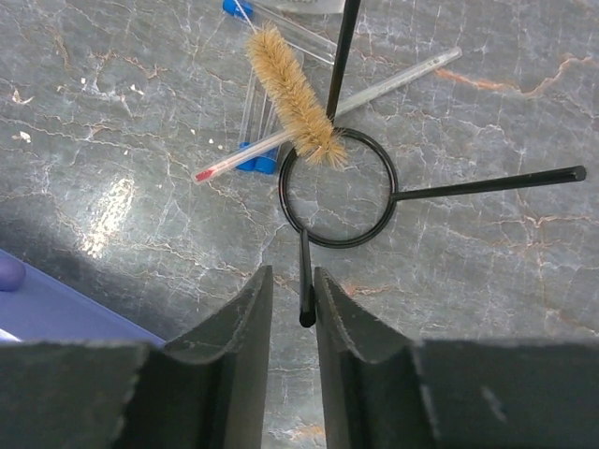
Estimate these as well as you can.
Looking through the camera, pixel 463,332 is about 10.3 inches away.
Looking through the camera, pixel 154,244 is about 9.5 inches away.
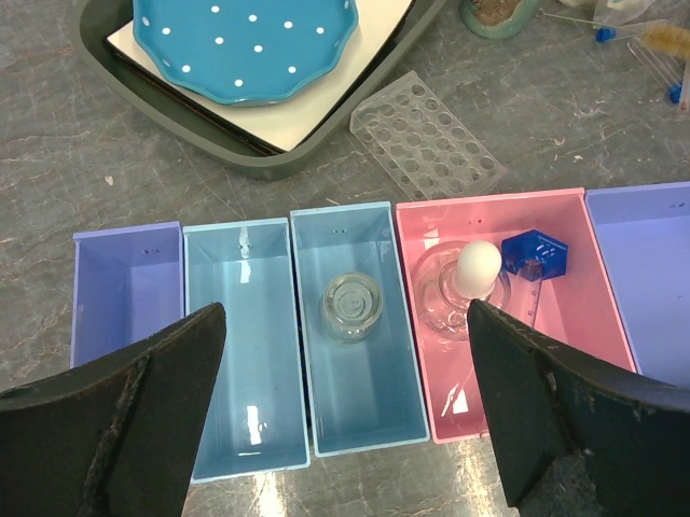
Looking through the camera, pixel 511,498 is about 4.4 inches away.
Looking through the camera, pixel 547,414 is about 3.5 inches away.
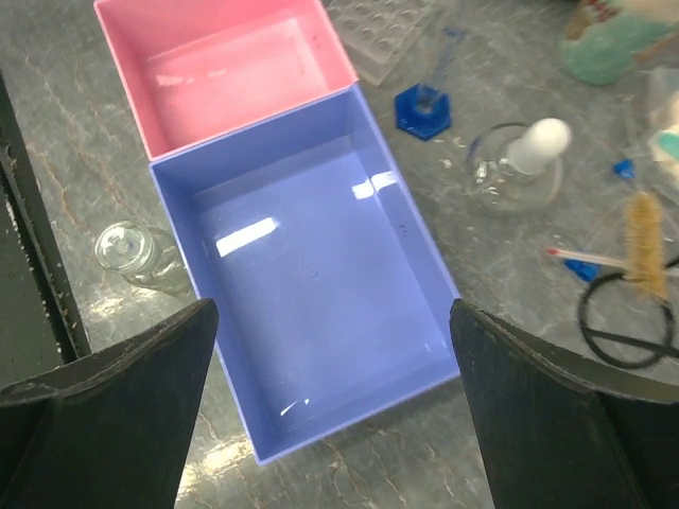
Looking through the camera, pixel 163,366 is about 4.2 inches away.
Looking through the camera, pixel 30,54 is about 15.8 inches away.
